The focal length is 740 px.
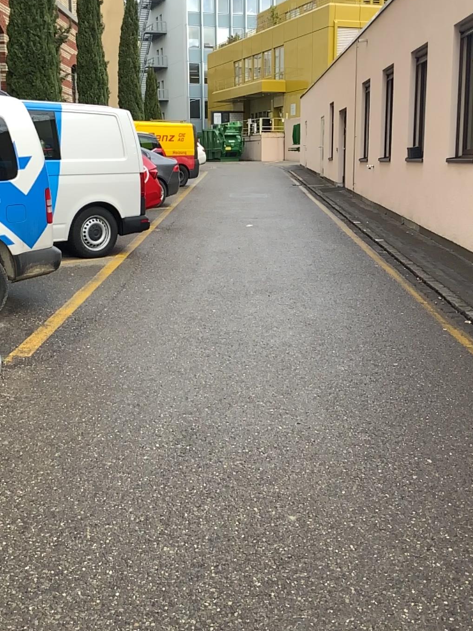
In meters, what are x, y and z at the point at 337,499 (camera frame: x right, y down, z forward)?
(0.43, 0.79, 3.26)

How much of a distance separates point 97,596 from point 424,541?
1.27 m

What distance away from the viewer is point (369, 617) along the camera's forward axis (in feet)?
8.17

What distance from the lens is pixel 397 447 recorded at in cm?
380

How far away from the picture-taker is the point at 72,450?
11.9 feet

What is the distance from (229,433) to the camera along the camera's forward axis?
391 centimetres

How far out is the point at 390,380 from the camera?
4685 mm

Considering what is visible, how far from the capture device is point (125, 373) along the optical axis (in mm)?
4680

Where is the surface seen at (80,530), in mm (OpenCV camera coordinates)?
(-612, 838, 2938)

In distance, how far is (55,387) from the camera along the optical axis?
4.42 metres

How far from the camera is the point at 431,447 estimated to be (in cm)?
381

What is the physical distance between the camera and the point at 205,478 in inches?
134

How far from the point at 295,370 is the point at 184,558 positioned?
2189 millimetres

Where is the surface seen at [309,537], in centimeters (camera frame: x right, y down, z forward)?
(28, 86, 295)

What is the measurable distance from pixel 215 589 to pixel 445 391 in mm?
2415
